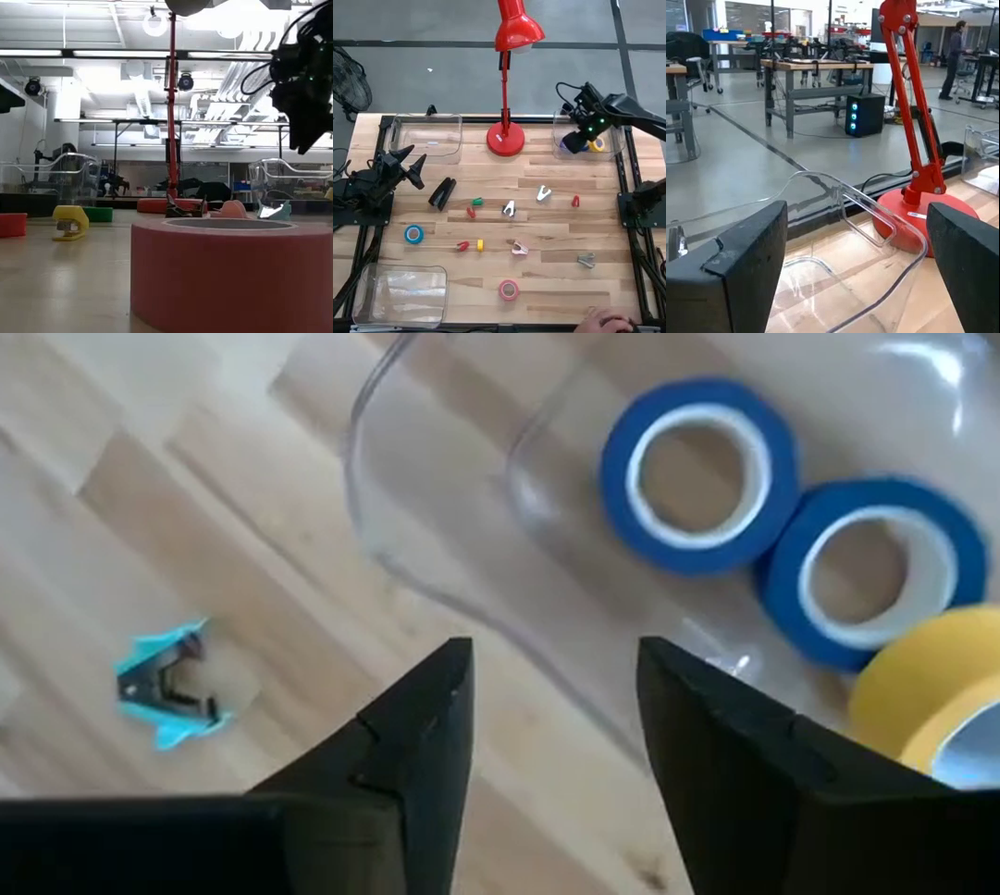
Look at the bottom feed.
Measured from the fingertips, the yellow roll at (981,701) is 0.130 meters away.
